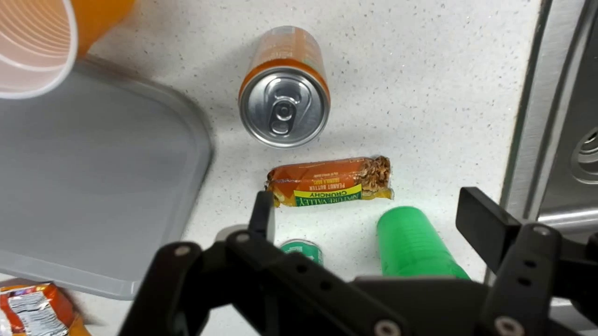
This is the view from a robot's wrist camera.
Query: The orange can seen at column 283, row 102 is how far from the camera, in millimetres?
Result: 201
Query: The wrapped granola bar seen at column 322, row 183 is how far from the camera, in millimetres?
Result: 329
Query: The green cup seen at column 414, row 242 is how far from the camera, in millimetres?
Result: 327
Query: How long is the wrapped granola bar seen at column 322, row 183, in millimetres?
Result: 122
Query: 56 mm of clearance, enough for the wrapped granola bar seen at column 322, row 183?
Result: Yes
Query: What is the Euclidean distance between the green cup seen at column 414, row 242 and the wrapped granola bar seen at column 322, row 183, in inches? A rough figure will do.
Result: 4
